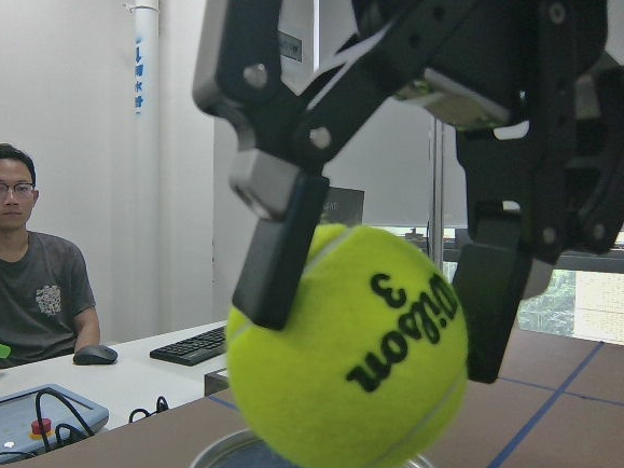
Looking at the tennis ball, how wide is it? Roughly is fine. Answer: 63 mm
How far into the scene is the tennis ball, counting from the camera? Roughly is fine. Answer: 116 mm
